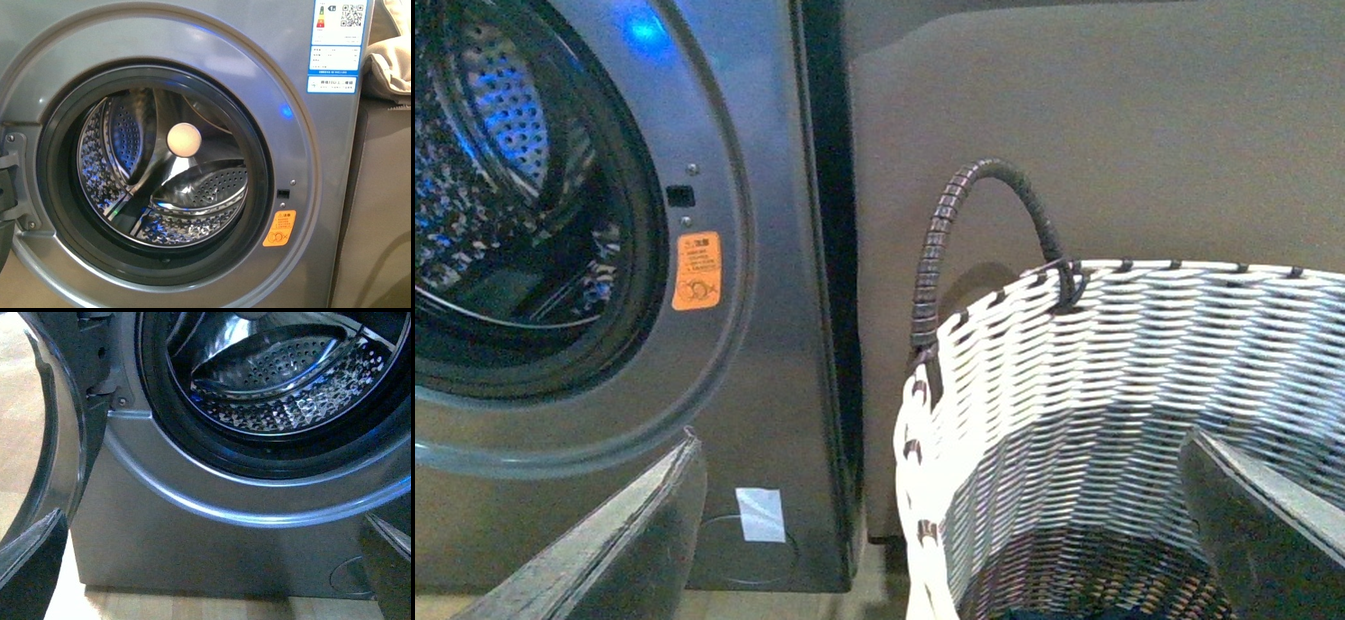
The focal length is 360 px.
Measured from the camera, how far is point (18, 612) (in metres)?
0.074

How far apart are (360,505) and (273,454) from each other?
0.473ft

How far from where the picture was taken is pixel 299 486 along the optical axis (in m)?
0.525

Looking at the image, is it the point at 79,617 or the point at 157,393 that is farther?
the point at 79,617

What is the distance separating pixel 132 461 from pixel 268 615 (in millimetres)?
391

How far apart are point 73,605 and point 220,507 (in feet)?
1.097

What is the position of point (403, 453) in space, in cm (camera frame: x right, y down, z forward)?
(25.9, -1.8, 49.3)

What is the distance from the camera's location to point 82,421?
0.276 metres

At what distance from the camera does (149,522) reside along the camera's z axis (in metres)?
0.558

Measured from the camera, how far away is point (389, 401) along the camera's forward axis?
49.1cm

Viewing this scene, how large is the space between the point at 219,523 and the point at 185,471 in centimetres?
11.1

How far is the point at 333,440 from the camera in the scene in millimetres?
534

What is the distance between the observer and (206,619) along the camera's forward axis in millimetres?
645

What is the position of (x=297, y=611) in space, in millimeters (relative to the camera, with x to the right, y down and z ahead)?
(168, 266, 678)

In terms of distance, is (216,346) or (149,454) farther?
(216,346)

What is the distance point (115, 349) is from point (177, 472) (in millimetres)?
191

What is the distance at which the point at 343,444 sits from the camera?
51.9 cm

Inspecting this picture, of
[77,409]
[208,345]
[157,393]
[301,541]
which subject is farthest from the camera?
[208,345]

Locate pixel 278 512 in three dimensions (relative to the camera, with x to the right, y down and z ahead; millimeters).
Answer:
(109, 70, 554)

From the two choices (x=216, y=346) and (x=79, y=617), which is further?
(x=216, y=346)

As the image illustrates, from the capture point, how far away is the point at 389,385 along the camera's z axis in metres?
0.494

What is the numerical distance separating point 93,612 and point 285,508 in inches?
15.08

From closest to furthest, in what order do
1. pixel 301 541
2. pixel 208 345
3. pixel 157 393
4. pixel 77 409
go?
pixel 77 409, pixel 157 393, pixel 301 541, pixel 208 345
